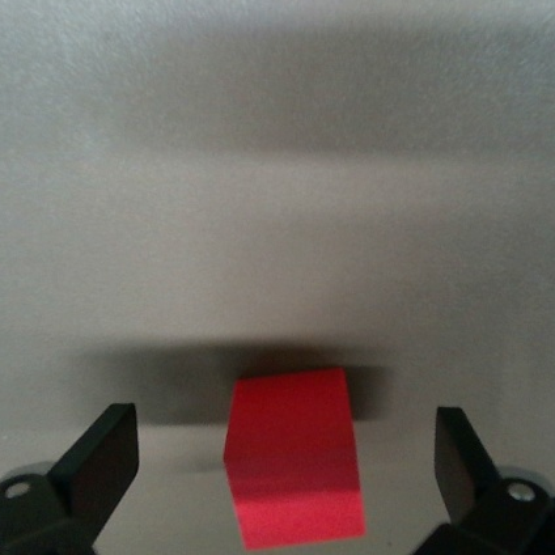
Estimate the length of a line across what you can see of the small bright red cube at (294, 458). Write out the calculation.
True size ≈ 3.5 cm
Opposite edges: (226, 467), (356, 451)
Apparent size = √((356 − 226)² + (467 − 451)²) = 131 px
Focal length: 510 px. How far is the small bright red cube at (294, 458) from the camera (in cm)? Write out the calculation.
Depth = focal length × true size / apparent size = 510 × 3.5 / 131 = 13.6 cm
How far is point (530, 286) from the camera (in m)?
0.156
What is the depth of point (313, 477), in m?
0.137
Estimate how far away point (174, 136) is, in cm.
13.4
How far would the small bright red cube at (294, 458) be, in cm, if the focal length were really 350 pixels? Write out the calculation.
Depth = focal length × true size / apparent size = 350 × 3.5 / 131 = 9.4 cm
